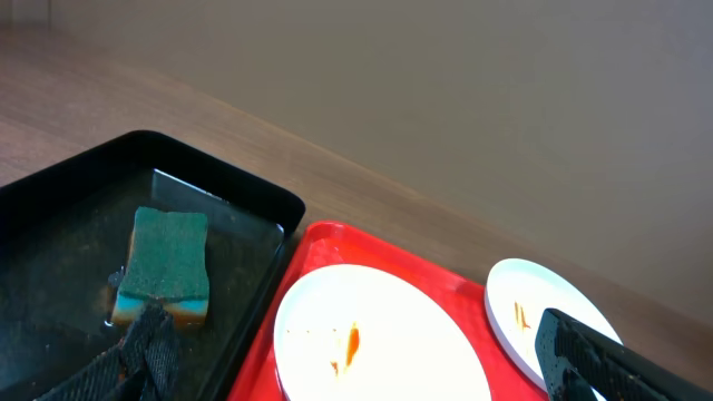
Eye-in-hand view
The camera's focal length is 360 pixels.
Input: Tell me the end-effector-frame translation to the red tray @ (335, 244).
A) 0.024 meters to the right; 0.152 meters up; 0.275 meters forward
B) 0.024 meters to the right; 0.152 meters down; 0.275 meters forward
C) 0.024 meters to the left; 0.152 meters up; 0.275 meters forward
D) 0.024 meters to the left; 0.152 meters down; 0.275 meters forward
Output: D
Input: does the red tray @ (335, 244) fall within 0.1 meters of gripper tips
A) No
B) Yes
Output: A
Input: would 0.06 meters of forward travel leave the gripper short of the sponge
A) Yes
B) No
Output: A
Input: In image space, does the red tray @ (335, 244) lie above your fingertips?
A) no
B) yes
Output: B
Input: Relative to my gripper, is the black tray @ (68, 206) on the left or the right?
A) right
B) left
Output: B
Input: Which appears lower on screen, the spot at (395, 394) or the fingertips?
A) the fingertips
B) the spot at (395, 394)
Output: B
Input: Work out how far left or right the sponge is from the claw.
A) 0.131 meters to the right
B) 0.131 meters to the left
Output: B
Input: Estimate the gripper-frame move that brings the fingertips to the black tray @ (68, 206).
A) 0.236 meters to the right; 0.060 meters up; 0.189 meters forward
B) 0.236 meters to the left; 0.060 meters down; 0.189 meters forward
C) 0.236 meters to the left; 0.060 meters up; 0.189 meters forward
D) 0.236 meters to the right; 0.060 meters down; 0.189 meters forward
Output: B
